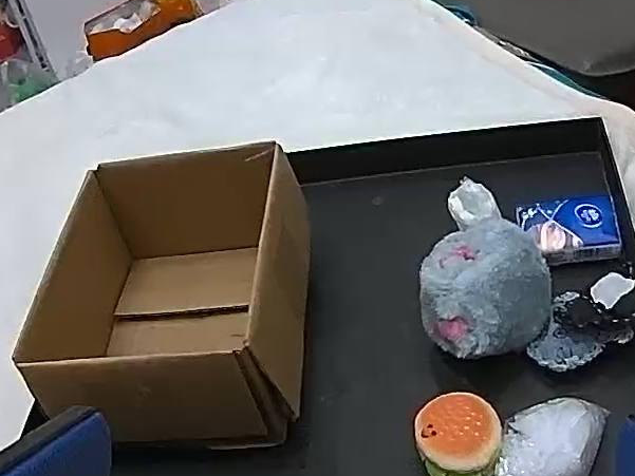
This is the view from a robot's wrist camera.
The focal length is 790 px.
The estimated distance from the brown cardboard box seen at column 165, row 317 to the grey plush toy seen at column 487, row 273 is 0.248 m.
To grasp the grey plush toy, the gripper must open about 0.083 m.
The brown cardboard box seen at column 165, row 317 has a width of 0.180 m.
